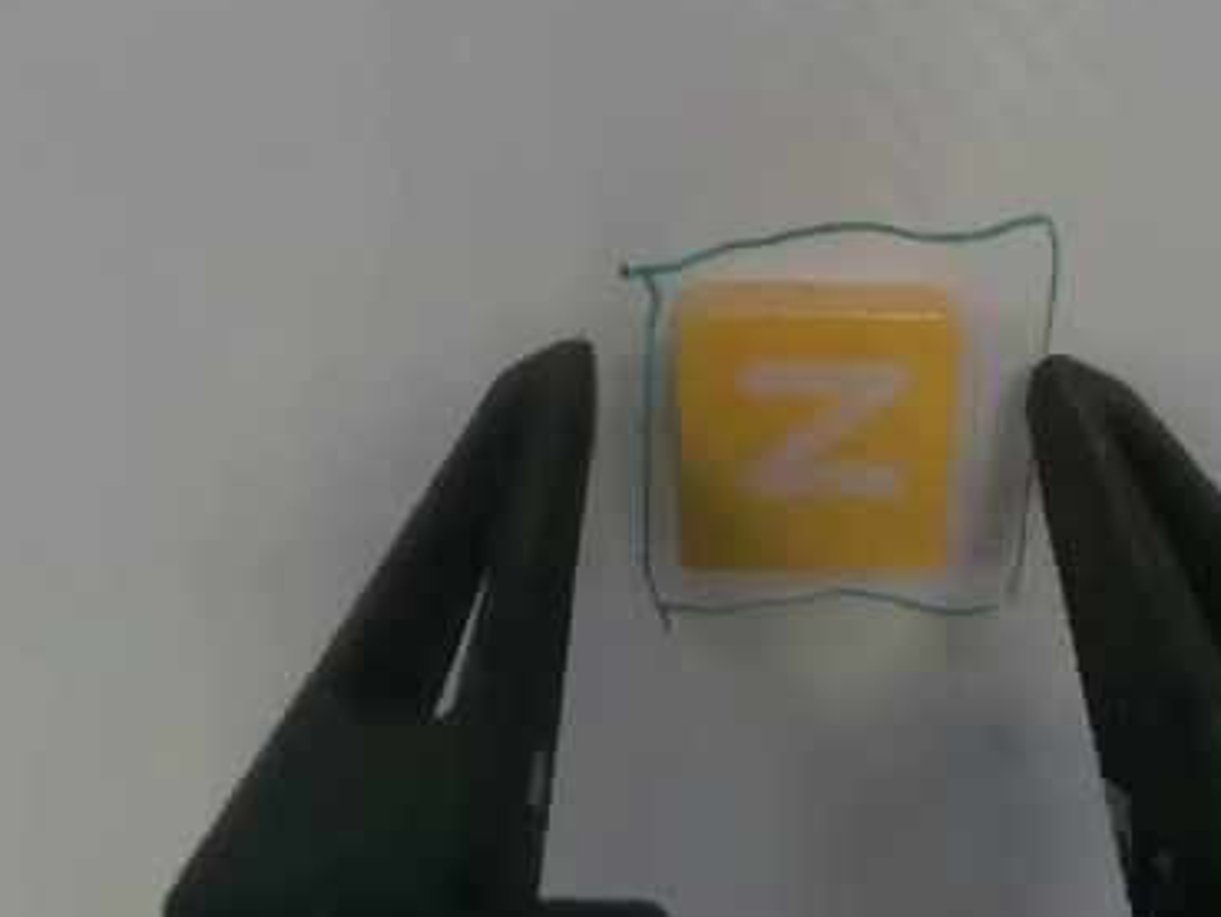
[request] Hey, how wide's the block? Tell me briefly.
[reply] The span of the block from edge to edge is 31 millimeters.
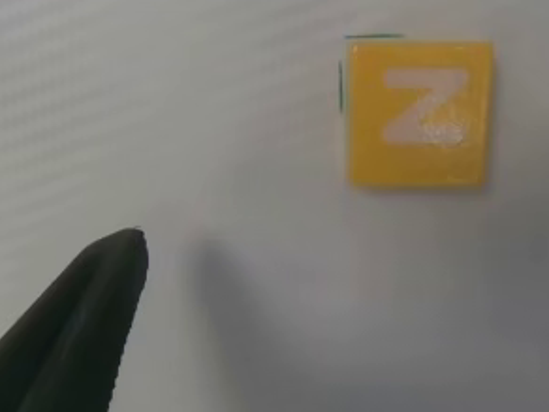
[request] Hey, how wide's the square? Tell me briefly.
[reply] The span of the square from edge to edge is 29 millimeters.
